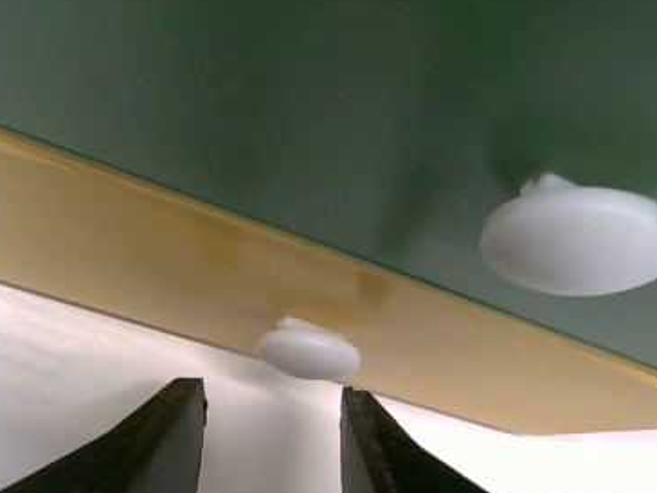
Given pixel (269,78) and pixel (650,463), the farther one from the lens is pixel (650,463).
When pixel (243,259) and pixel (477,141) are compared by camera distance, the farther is pixel (243,259).
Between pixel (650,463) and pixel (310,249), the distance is 18.4 centimeters.
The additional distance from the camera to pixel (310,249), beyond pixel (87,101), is 2.5 centimeters.
